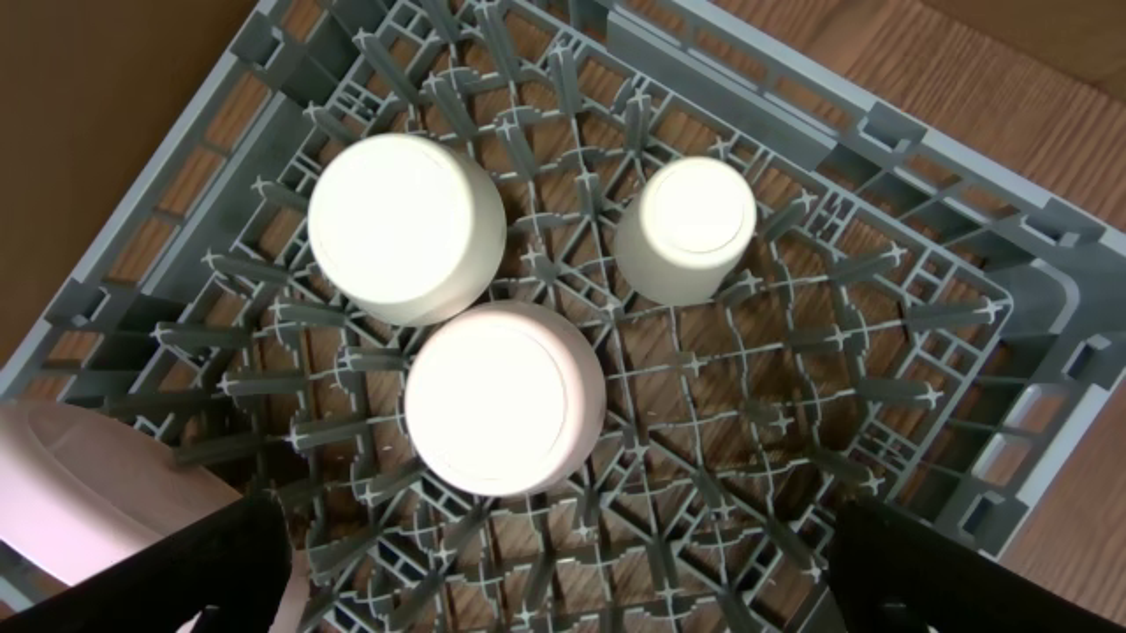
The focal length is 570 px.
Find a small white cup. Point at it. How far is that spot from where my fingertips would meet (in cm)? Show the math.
Where the fingertips would meet: at (556, 523), depth ≈ 9.5 cm
Small white cup: at (409, 225), depth ≈ 31.9 cm
Forward = object depth - fingertip depth = 31.9 - 9.5 = 22.4 cm
Right of the fingertips ≈ -8.3 cm
Down from the fingertips ≈ -8.4 cm
Distance = sqrt(forward^2 + right^2 + down^2) = sqrt(22.4^2 + (-8.3)^2 + (-8.4)^2) = 25.3 cm
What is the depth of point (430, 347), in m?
0.310
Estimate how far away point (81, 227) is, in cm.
42.0
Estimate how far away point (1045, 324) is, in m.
0.322
